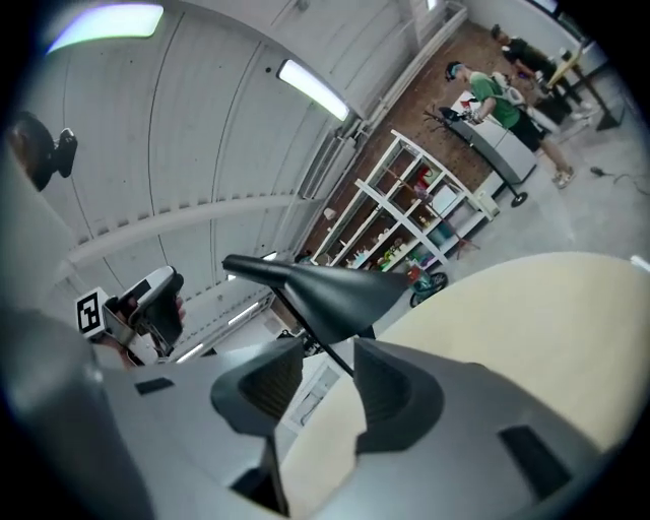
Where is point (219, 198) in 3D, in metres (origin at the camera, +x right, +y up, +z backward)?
(-1.432, 0.869, -1.660)

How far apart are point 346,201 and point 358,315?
3.425m

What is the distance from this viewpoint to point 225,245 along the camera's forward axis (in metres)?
2.376

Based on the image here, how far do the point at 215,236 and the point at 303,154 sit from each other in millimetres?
1918

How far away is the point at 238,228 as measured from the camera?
92.10 inches

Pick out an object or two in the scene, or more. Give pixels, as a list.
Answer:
- stem (328, 343)

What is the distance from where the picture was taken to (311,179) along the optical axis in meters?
2.514

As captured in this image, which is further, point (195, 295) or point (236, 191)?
point (195, 295)

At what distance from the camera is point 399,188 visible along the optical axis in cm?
235.0

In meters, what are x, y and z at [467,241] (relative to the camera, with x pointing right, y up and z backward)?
(2.146, 0.364, -1.866)

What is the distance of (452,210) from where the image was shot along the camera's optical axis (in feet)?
7.243

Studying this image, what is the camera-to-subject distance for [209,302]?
3069 millimetres

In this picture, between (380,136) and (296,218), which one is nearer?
(380,136)

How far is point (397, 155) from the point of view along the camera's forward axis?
2302mm

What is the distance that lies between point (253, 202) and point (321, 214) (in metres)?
1.914

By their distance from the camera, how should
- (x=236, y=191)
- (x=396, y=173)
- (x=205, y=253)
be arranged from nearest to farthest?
(x=236, y=191)
(x=205, y=253)
(x=396, y=173)

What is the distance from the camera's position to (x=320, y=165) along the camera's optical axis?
235.6cm

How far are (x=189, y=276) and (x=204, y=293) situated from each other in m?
0.756
